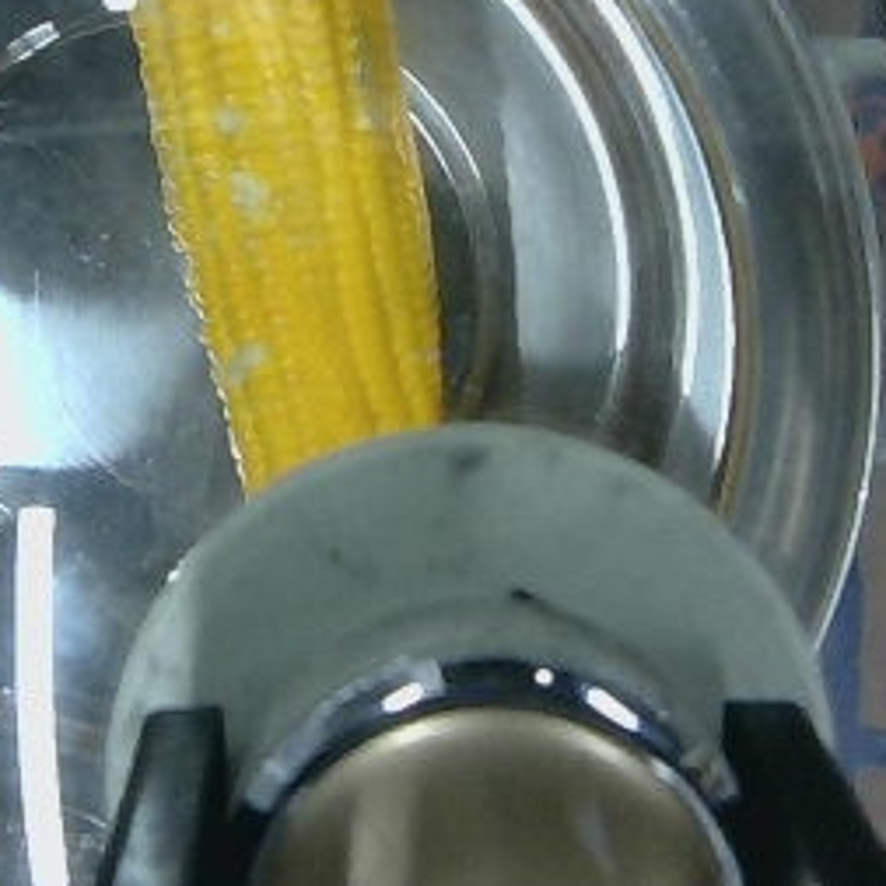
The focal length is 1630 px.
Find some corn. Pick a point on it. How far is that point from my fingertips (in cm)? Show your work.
Where the fingertips would meet: at (470, 793), depth ≈ 16.0 cm
Corn: at (260, 5), depth ≈ 29.4 cm
Forward = object depth − fingertip depth = 29.4 − 16.0 = 13.4 cm
Right of the fingertips ≈ -2.8 cm
Down from the fingertips ≈ -9.4 cm
Distance = √(forward² + right² + down²) = √(13.4² + (-2.8)² + (-9.4)²) = 16.6 cm
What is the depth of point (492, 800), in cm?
13.1
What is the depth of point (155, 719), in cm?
15.2
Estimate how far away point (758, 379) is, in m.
0.274
